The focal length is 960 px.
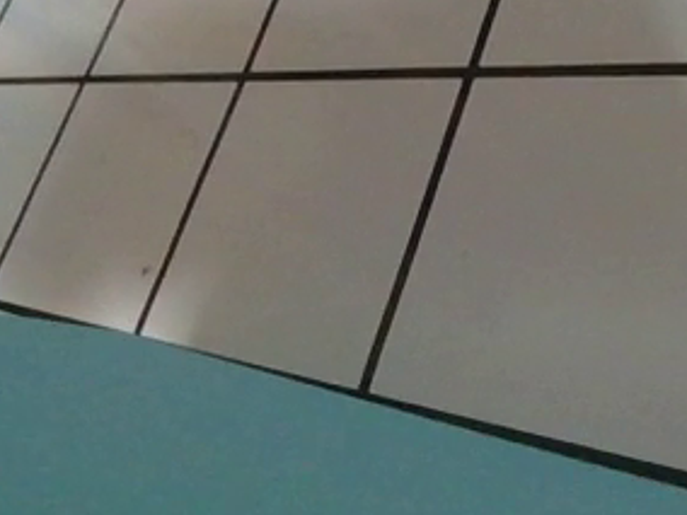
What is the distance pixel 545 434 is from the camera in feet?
0.722

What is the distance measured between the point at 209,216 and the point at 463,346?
11.8cm

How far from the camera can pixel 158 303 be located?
1.065ft

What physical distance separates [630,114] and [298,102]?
0.122 meters

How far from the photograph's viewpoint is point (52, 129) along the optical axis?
41.3cm

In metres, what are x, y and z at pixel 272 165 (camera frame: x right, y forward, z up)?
(-0.023, 0.317, 0.030)

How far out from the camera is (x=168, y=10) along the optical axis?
1.299ft

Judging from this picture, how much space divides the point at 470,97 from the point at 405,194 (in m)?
0.034

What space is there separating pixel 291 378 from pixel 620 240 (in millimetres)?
102

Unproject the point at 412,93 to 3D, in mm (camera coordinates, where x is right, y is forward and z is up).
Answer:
(21, 290, 50)

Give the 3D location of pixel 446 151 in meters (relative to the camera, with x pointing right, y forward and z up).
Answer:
(0.030, 0.273, 0.031)

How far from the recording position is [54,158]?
0.403 metres

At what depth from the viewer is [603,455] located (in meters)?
0.209

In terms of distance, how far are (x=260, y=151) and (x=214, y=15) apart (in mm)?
79

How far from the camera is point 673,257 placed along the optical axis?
21.7 cm

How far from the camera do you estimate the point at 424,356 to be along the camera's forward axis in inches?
9.84

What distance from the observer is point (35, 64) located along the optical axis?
0.447 meters

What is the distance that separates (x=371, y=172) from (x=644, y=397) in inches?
4.48
